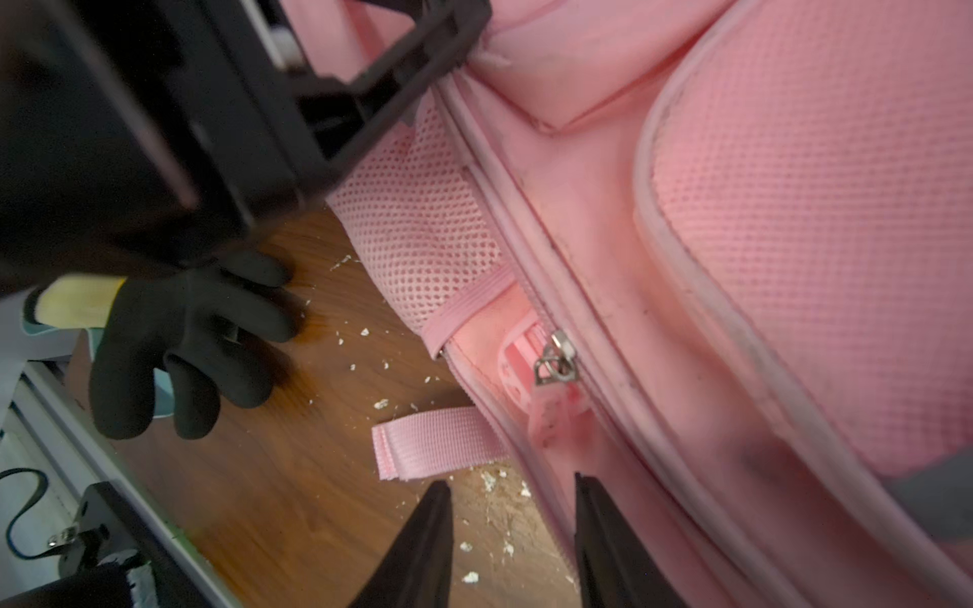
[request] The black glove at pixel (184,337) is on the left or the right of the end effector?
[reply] For the black glove at pixel (184,337), it's left.
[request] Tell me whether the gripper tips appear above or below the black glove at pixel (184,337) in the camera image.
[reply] The gripper tips appear below the black glove at pixel (184,337) in the camera image.
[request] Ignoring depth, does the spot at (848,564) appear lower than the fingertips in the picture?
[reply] Yes.
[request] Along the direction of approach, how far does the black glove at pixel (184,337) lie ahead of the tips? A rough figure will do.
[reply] Around 0.10 meters to go.
